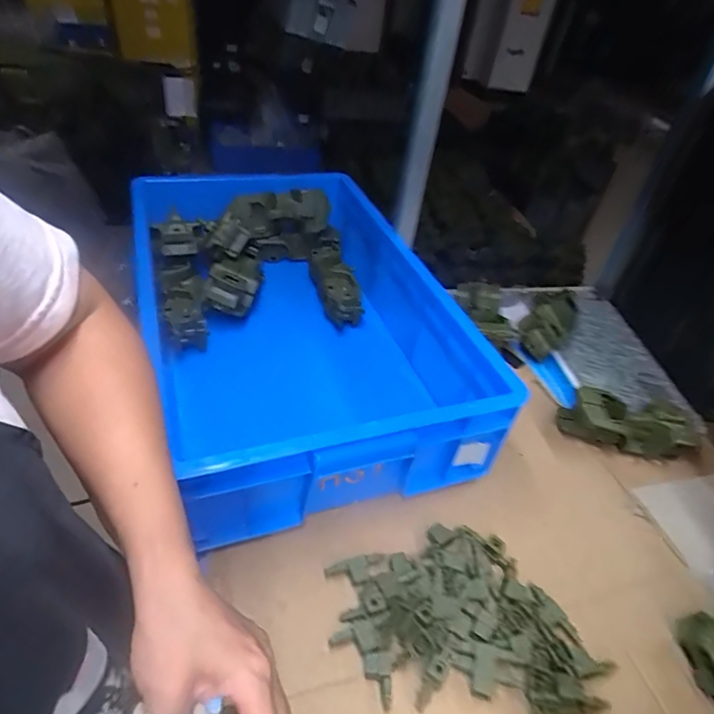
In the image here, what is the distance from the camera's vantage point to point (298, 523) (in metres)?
0.555

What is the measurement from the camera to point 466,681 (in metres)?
0.467

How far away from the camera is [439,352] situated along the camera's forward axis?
2.334 ft

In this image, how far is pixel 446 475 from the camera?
0.627m

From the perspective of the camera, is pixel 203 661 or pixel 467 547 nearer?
pixel 203 661

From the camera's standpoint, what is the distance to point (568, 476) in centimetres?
67.0

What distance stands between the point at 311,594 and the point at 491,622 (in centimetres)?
18.4

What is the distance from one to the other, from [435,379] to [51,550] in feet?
1.931

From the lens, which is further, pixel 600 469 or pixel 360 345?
pixel 360 345

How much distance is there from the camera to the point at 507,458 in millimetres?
677

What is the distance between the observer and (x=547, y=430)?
716mm

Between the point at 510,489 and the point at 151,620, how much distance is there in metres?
0.500

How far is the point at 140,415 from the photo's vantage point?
32.0 cm

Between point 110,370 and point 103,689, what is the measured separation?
17.8 centimetres

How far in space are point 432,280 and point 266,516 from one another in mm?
390

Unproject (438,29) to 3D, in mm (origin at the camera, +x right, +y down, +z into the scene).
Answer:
(108, -433, 653)

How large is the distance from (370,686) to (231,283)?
577mm

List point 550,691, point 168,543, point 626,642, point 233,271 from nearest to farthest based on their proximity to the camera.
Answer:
1. point 168,543
2. point 550,691
3. point 626,642
4. point 233,271

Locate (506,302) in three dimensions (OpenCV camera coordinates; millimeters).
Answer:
(295, -108, 974)

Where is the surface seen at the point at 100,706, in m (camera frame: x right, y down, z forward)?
(-0.124, 0.168, 0.238)

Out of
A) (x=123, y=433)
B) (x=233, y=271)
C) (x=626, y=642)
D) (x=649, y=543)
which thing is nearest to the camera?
(x=123, y=433)

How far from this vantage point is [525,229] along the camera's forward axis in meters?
2.083

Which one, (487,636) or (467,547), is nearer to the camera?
(487,636)
